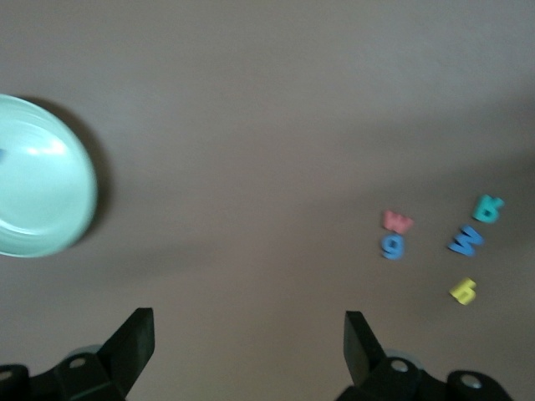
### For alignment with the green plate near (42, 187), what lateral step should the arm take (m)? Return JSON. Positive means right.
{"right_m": -0.281}

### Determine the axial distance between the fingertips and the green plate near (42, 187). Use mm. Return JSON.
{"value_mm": 252}

